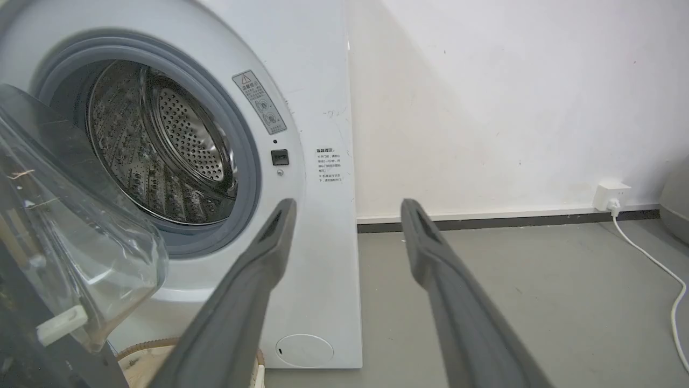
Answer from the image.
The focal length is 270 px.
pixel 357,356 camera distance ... 20.3 inches
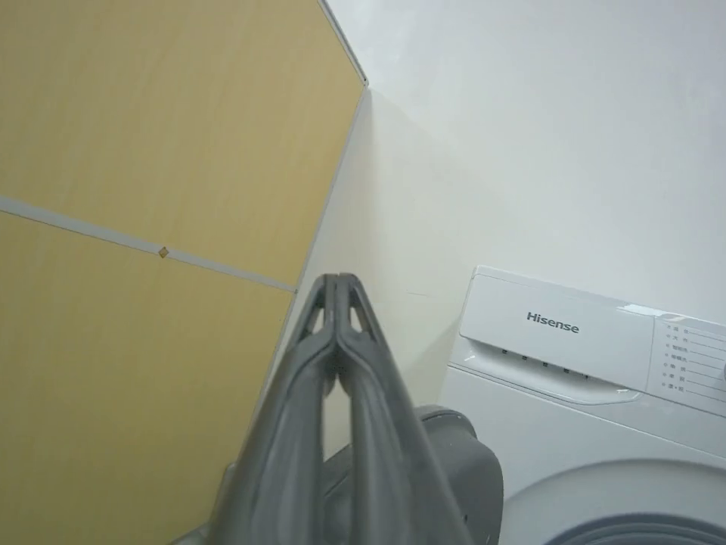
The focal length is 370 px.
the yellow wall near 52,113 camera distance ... 17.5 inches
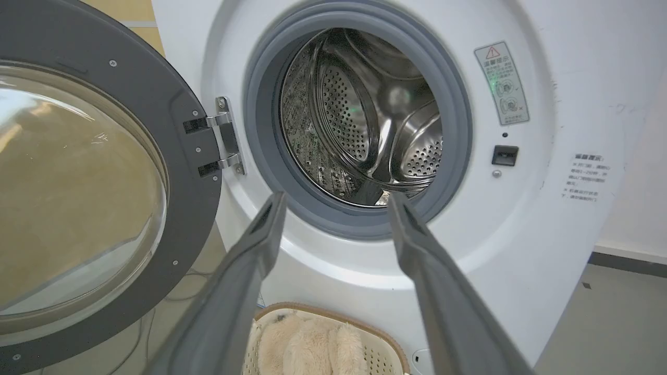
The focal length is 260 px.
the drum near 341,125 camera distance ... 28.4 inches
